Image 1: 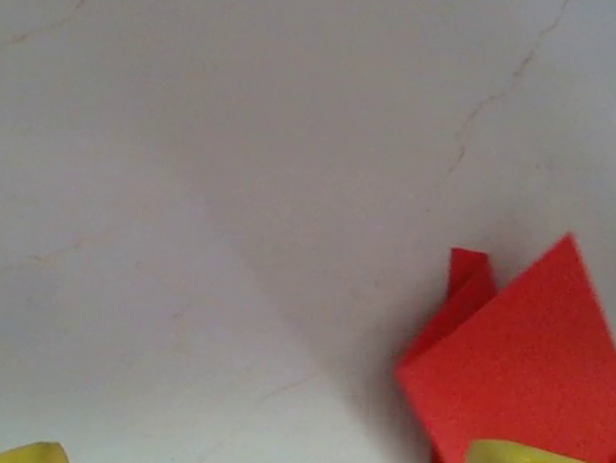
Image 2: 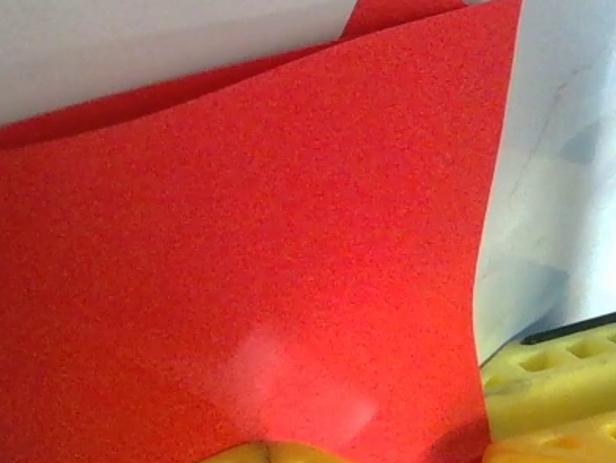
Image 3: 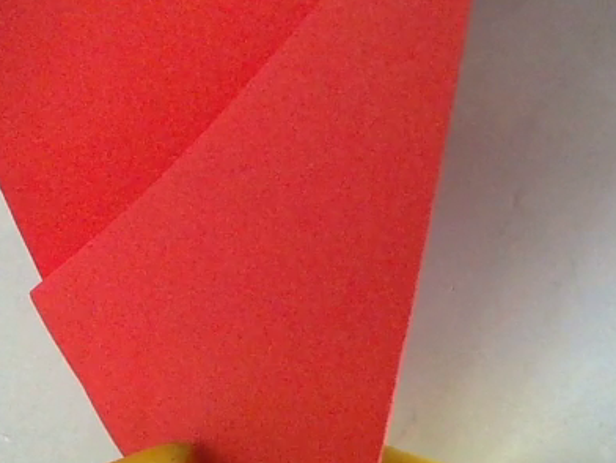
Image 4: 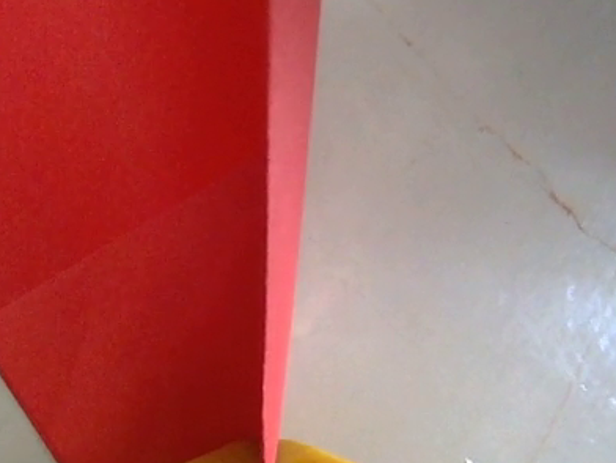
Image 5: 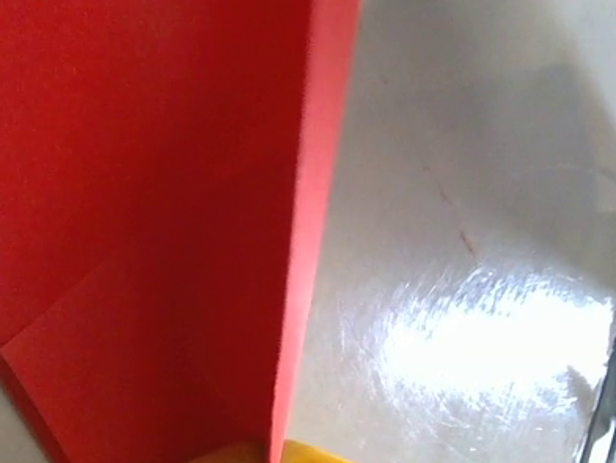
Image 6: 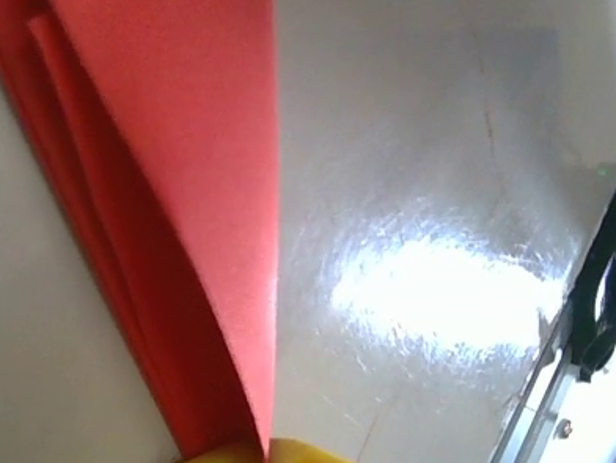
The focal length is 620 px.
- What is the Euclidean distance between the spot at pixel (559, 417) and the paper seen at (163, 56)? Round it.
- approximately 30 cm
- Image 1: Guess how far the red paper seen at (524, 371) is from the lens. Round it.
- approximately 26 cm
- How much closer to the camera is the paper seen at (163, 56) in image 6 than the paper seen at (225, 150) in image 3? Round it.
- 3 cm
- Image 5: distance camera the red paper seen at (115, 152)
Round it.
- approximately 8 cm
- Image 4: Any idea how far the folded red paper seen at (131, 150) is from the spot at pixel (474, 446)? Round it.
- approximately 9 cm
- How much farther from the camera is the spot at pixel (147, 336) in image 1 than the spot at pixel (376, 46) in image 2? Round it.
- 13 cm
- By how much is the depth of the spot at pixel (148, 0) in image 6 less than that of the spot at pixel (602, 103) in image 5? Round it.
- 20 cm
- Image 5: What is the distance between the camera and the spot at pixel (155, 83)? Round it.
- approximately 8 cm
